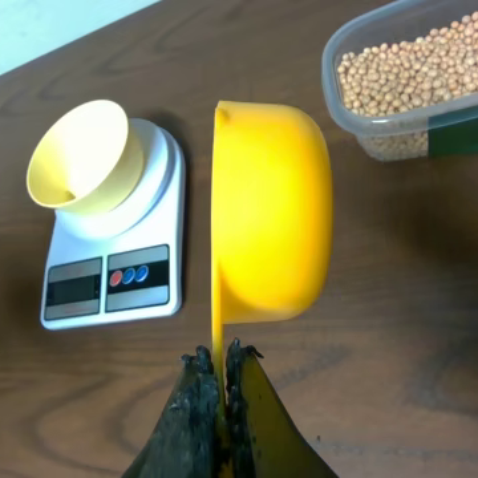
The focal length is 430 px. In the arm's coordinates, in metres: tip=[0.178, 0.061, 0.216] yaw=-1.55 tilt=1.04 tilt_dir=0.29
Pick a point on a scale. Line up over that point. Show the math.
Scale: pixel (112, 279)
Going straight down, the gripper lands at: (353, 466)
Error right in the image ≈ -0.190 m
Error up in the image ≈ 0.156 m
Image right, in the arm's axes = (cos(yaw), sin(yaw)) = (cos(-1.55), sin(-1.55)) = (0.021, -1.000)
Image up, in the arm's axes = (-sin(yaw), cos(yaw)) = (1.000, 0.021)
Move = error right × image right + error up × image up = -0.190 × (0.021, -1.000) + 0.156 × (1.000, 0.021) = (0.152, 0.193) m
Target = tip + move = (0.178, 0.061) + (0.152, 0.193) = (0.330, 0.254) m
Distance to move = √(0.152² + 0.193²) = 0.246 m
Lined up before the move (within 0.02 m)? 0.246 ≥ 0.02, so no
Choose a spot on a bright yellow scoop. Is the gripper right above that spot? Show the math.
Bright yellow scoop: pixel (271, 179)
Going straight down, the gripper lands at: (353, 466)
Error right in the image ≈ 0.022 m (measured parallel to the ground, though from here the point appears left of the landing spot)
Error up in the image ≈ 0.044 m
Image right, in the arm's axes = (cos(yaw), sin(yaw)) = (cos(-1.55), sin(-1.55)) = (0.021, -1.000)
Image up, in the arm's axes = (-sin(yaw), cos(yaw)) = (1.000, 0.021)
Move = error right × image right + error up × image up = 0.022 × (0.021, -1.000) + 0.044 × (1.000, 0.021) = (0.044, -0.021) m
Target = tip + move = (0.178, 0.061) + (0.044, -0.021) = (0.222, 0.040) m
Distance to move = √(0.044² + (-0.021)²) = 0.049 m
Lined up (within 0.02 m)? 0.049 ≥ 0.02, so no
